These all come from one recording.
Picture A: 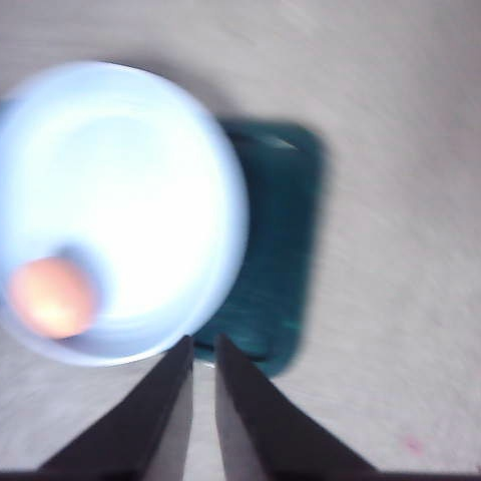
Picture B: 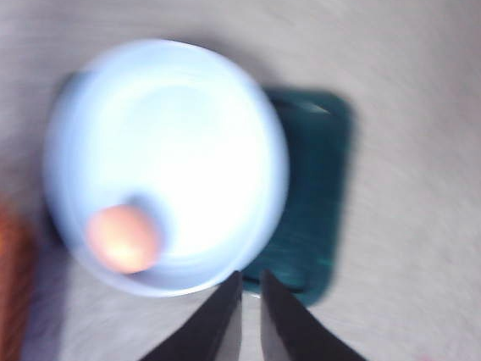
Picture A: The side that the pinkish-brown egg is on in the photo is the left.
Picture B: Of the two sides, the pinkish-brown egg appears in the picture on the left.
